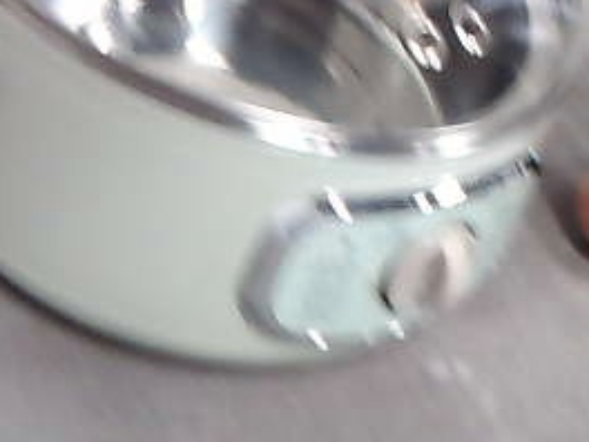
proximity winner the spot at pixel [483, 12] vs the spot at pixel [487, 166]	the spot at pixel [487, 166]
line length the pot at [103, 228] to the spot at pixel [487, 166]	12.6 centimetres
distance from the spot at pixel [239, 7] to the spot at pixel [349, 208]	18.1 centimetres
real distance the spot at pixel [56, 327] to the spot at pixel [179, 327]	6.2 centimetres
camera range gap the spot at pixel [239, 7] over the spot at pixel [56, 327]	7.1 centimetres
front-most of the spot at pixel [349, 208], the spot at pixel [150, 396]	the spot at pixel [349, 208]
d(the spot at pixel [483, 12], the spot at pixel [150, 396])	20.6 centimetres
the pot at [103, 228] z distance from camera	34.1 centimetres
